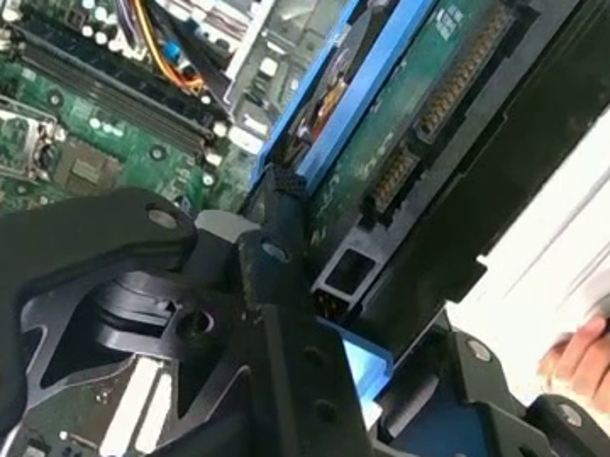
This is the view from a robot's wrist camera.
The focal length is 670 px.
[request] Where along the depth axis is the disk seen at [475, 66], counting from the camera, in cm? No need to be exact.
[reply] 11 cm
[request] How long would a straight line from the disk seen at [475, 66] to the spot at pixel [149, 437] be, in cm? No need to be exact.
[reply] 43 cm
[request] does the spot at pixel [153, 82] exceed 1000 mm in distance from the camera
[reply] no
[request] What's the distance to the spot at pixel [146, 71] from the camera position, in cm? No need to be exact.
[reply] 42 cm
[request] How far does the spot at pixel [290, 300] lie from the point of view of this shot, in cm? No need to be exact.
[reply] 11 cm
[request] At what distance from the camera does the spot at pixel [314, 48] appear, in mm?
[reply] 289 mm
